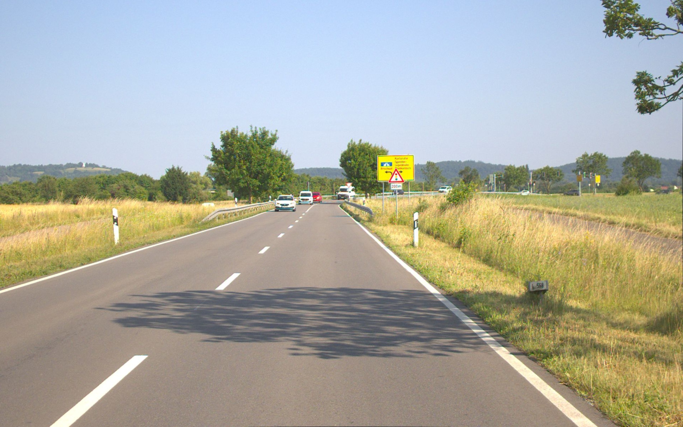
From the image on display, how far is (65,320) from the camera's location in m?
14.9

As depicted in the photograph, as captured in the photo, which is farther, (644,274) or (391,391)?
(644,274)

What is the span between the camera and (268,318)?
1501cm

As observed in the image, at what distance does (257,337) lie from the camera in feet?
42.9

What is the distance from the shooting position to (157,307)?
53.9 feet

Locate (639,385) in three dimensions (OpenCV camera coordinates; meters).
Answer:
(2.33, 1.35, 9.43)

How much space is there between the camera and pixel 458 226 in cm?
4405

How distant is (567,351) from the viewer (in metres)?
11.5

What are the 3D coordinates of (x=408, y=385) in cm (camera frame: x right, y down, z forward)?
(56, 141, 982)

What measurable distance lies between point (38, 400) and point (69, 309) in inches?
287

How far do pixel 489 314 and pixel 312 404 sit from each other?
22.5 feet

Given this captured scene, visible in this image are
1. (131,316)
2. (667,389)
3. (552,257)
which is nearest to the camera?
(667,389)

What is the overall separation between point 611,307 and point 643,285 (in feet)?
3.16

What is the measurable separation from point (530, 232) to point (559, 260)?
510 cm

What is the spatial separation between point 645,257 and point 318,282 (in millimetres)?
6106

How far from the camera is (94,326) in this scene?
14.1 m

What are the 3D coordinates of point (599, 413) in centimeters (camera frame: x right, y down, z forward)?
(183, 142, 856)

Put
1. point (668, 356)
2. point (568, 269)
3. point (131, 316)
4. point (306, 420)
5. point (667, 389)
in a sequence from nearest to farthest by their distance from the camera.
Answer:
point (306, 420) < point (667, 389) < point (668, 356) < point (131, 316) < point (568, 269)

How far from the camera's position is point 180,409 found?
8.60 metres

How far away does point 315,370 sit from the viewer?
1071 centimetres

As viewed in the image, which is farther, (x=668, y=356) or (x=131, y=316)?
(x=131, y=316)

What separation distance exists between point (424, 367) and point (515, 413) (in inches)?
82.1
